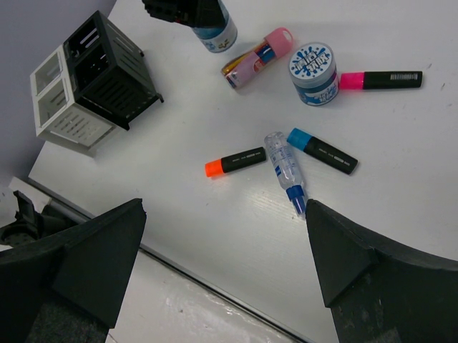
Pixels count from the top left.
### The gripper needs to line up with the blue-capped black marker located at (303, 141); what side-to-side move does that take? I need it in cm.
right by 10.3 centimeters

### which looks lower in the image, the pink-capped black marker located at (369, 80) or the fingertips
the fingertips

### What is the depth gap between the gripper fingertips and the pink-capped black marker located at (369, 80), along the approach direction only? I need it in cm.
about 27.3 centimeters

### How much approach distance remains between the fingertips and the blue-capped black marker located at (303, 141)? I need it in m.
about 0.217 meters

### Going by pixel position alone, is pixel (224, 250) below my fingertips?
yes

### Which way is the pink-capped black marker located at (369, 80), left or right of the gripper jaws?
right

